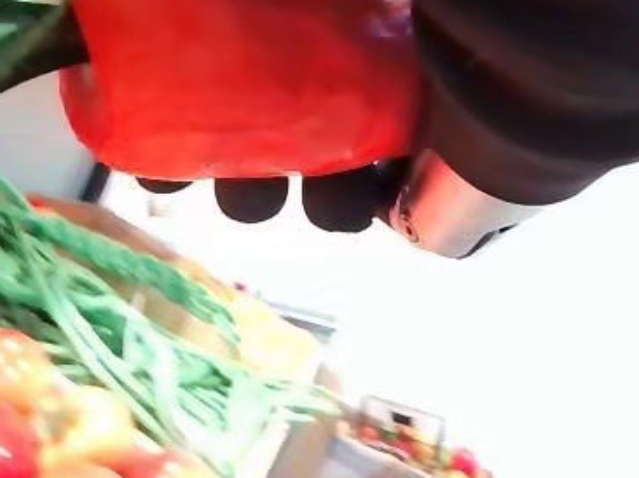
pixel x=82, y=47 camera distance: 7.8 cm
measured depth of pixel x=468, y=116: 7.1 cm
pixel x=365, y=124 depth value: 8.8 cm
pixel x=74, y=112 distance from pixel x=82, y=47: 1.4 cm
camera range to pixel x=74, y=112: 8.9 cm
